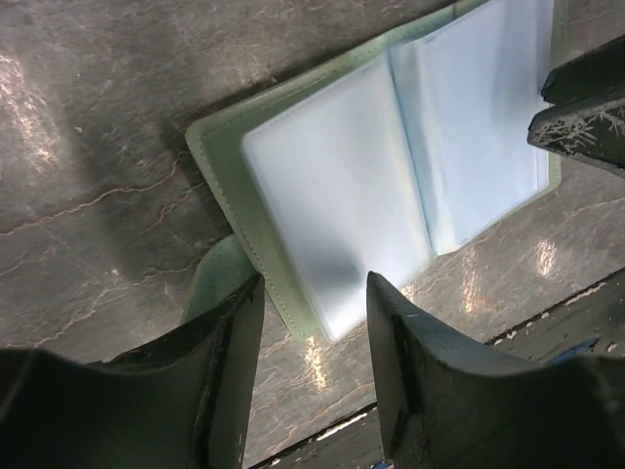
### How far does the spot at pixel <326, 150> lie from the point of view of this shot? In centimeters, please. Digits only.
12.6

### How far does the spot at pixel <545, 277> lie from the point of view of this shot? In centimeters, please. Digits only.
24.5

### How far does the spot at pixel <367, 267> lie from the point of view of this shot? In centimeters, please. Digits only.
15.3

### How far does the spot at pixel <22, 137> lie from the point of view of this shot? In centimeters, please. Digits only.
10.0

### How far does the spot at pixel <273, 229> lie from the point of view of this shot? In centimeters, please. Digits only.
13.7

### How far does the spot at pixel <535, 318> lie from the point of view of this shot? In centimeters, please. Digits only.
26.2

